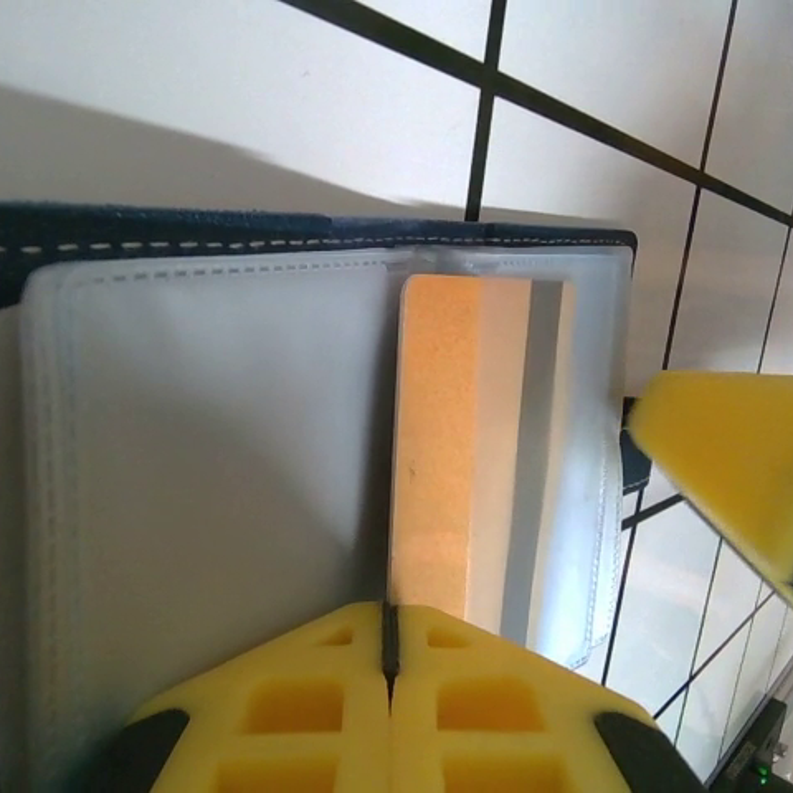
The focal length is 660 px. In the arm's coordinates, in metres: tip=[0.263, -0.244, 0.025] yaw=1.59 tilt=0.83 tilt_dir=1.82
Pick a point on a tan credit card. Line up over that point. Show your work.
Tan credit card: at (458, 446)
Where the gripper would land: (356, 617)
Error right in the image ~ 0.014 m
Error up in the image ~ 0.025 m
Image right, in the arm's axes = (cos(yaw), sin(yaw)) = (cos(1.59), sin(1.59)) = (-0.019, 1.000)
Image up, in the arm's axes = (-sin(yaw), cos(yaw)) = (-1.000, -0.019)
Move = error right * image right + error up * image up = 0.014 * (-0.019, 1.000) + 0.025 * (-1.000, -0.019) = (-0.025, 0.014) m
Goal = tip + move = (0.263, -0.244) + (-0.025, 0.014) = (0.238, -0.230) m
Length of the move = sqrt((-0.025)**2 + 0.014**2) = 0.029 m
Lined up to begin with (within 0.02 m)? 0.029 >= 0.02, so no
